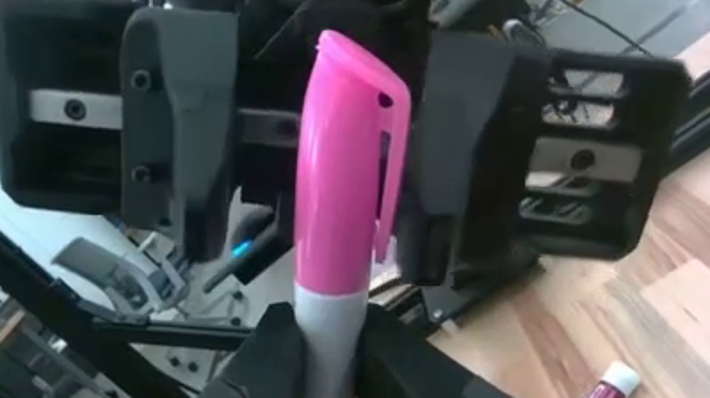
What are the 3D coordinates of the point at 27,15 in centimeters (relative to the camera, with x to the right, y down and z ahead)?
(-8.7, -5.0, 14.5)

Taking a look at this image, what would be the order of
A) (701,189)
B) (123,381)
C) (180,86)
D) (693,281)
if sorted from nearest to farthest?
(180,86)
(693,281)
(701,189)
(123,381)

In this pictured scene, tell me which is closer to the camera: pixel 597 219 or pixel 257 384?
pixel 257 384

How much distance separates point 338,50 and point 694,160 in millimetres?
528

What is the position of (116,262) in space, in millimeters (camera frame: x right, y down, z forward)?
(-1418, 375, 3259)

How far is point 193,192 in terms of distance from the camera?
129 mm

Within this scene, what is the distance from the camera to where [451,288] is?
1.899 feet

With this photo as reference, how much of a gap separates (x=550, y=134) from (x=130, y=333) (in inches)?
20.74

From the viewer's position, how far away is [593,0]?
3.387m

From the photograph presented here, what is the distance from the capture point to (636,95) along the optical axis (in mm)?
159

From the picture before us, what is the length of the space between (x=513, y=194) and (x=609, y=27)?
328.3 cm

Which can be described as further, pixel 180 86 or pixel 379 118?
pixel 180 86

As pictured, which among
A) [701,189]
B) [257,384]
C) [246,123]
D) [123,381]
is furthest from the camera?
[123,381]

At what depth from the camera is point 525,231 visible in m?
0.173

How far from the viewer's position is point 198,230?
0.129 metres

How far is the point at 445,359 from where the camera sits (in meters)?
0.082

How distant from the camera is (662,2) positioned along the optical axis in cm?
286.6

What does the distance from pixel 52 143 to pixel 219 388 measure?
12.6cm

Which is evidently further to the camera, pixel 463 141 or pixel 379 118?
pixel 463 141

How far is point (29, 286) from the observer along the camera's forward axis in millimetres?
544

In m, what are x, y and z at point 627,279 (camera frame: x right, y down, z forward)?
(0.205, 0.063, 0.471)

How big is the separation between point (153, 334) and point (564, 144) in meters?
0.516
